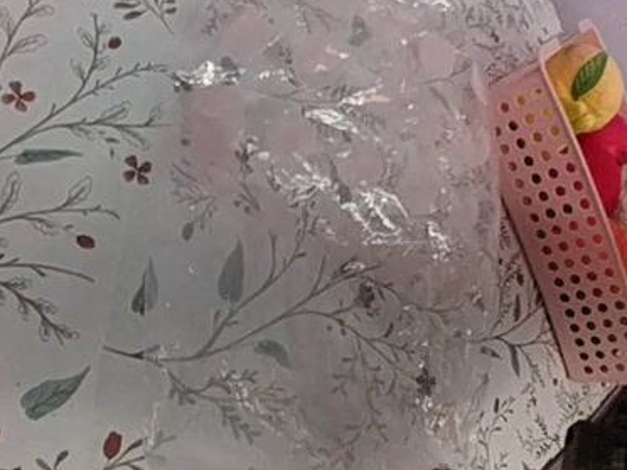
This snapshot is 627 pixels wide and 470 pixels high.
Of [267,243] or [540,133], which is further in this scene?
[540,133]

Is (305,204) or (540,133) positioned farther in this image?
(540,133)

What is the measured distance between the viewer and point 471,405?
1.223ft

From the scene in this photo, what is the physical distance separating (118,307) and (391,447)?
0.180 metres

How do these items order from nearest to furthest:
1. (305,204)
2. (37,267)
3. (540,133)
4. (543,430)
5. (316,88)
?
(37,267), (305,204), (316,88), (540,133), (543,430)

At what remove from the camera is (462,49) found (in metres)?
0.473

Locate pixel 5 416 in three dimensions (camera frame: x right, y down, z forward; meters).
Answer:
(-0.113, 0.070, 0.186)

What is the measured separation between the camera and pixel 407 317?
0.344 m

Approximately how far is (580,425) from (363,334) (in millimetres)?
147

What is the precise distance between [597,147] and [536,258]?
0.369ft

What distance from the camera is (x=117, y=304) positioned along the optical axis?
227 millimetres

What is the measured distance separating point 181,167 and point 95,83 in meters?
0.056

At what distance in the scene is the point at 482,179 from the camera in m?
0.441

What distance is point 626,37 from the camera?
685 millimetres

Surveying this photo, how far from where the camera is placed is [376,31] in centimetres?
39.2

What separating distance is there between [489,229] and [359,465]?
21.5cm

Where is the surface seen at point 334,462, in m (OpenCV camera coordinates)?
(0.014, 0.118, 0.286)

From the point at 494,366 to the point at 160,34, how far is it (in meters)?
0.315

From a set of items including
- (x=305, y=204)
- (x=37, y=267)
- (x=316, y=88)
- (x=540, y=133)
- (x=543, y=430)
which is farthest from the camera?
(x=543, y=430)

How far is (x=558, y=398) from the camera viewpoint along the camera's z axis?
1.516ft

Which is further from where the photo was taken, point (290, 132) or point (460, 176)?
point (460, 176)

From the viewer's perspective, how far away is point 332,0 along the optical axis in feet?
1.204

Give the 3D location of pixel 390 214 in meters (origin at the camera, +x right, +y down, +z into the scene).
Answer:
(0.047, -0.012, 0.354)
